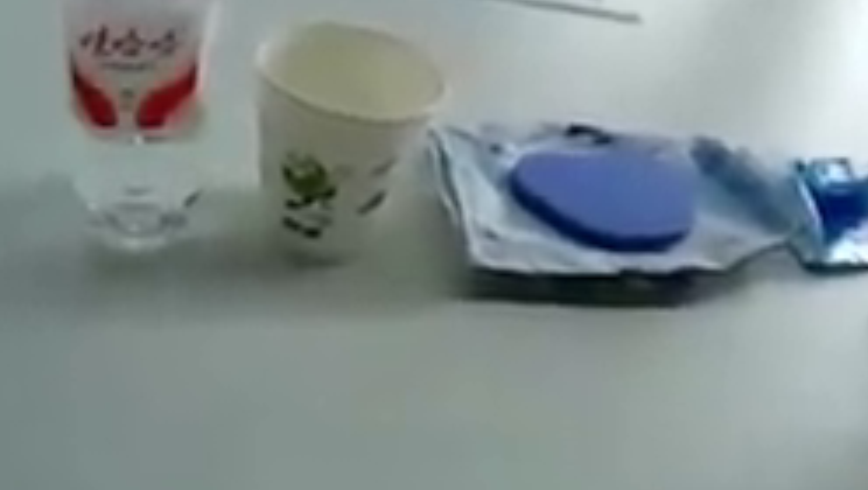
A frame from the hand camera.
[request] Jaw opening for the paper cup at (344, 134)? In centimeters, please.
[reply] It measures about 6.1cm.
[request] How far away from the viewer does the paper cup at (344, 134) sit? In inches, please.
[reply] 10.4in or so.
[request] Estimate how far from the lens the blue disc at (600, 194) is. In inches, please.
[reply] The depth is 15.0in.
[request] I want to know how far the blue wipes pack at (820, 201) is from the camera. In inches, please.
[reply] Roughly 16.7in from the viewpoint.
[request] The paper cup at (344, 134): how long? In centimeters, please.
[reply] It measures roughly 9.1cm.
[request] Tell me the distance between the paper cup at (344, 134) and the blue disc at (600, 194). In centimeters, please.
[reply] I'd say 16.9cm.
